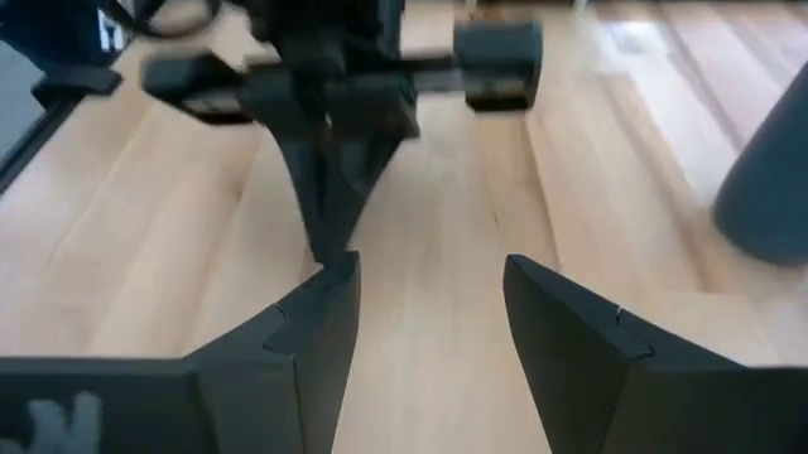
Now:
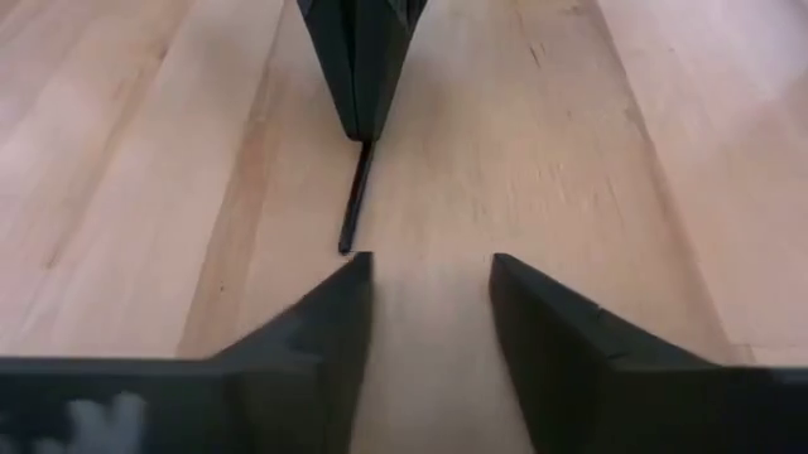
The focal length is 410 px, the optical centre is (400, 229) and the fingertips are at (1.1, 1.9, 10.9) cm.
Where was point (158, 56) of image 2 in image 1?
[234, 195]
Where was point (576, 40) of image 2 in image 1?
[523, 210]
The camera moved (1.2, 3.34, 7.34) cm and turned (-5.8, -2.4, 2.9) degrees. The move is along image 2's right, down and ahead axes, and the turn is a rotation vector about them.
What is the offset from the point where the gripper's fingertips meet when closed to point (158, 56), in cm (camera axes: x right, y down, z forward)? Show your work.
In image 1: (234, 195)
Lens distortion: small
Corrected for the turn = (234, 195) rotated by (5.8, 2.4, -2.9) degrees = (249, 162)
Parallax in y = 162 - 56 = 106 px
Pixels from centre = 162 - 229 = -67 px
Depth = (focal length * move down - pixels from centre * move ahead) / parallax = (410 * 3.34 - (-67) * 7.34) / 106 = (1369.4 - (-491.78)) / 106 = 1861.18 / 106 = 17.6 cm
Right of the camera ≈ -10.6 cm
Down from the camera ≈ -7.5 cm
Offset = (right, down, depth) - fingertips = (-10.6, -7.5, 17.6) - (1.1, 1.9, 10.9) = (-11.7, -9.4, 6.7) cm
Between the fingers? no
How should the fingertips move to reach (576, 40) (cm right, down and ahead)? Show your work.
In image 1: (523, 210)
Lens distortion: small
Corrected for the turn = (523, 210) rotated by (5.8, 2.4, -2.9) degrees = (541, 161)
Parallax in y = 161 - 40 = 121 px
Pixels from centre = 161 - 229 = -68 px
Depth = (focal length * move down - pixels from centre * move ahead) / parallax = (410 * 3.34 - (-68) * 7.34) / 121 = (1369.4 - (-499.12)) / 121 = 1868.52 / 121 = 15.4 cm
Right of the camera = (x - centre x) * depth / focal length = (576 - 400) * 15.4 / 410 = 6.6 cm
Down from the camera = (y - centre y) * depth / focal length = (40 - 229) * 15.4 / 410 = -7.1 cm
Offset = (right, down, depth) - fingertips = (6.6, -7.1, 15.4) - (1.1, 1.9, 10.9) = (5.5, -9.0, 4.5) cm
Between the fingers? no
